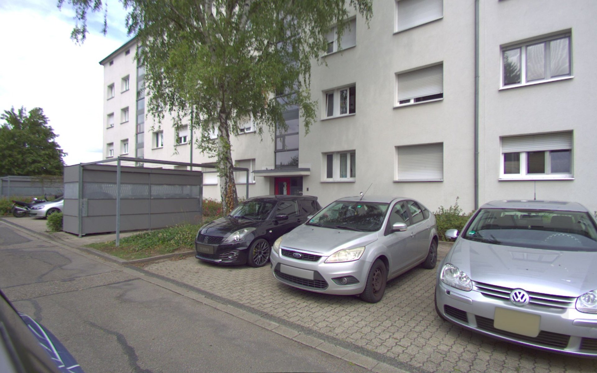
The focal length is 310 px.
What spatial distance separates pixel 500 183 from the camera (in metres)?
9.57

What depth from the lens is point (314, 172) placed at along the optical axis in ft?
46.3

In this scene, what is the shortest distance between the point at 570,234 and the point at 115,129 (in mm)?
32641

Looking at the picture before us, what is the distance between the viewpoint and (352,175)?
1345 cm

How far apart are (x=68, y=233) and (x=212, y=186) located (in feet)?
29.4

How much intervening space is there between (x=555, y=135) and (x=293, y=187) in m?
10.1

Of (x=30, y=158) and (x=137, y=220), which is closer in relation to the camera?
(x=137, y=220)

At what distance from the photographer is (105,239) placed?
9540mm

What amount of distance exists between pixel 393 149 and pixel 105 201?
10.4m

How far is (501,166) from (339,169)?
6008 millimetres

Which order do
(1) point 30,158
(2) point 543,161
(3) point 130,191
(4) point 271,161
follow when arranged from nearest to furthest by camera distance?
1. (2) point 543,161
2. (3) point 130,191
3. (4) point 271,161
4. (1) point 30,158

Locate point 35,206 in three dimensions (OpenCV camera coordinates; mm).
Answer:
(-14088, 1125, 16922)

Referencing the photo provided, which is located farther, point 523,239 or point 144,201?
point 144,201

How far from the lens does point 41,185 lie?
19400 mm

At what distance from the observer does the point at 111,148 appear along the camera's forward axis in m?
30.4

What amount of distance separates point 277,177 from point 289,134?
7.61ft

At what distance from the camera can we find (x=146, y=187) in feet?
37.7

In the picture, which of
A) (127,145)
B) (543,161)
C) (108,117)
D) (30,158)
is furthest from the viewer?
(108,117)

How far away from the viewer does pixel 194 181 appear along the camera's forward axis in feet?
42.6

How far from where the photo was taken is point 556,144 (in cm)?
896

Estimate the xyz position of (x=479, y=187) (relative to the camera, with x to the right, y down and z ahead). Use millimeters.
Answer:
(5904, 70, 9875)

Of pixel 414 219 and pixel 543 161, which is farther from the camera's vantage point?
pixel 543 161

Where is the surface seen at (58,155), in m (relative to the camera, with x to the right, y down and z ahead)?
(-19.26, -2.36, 25.42)
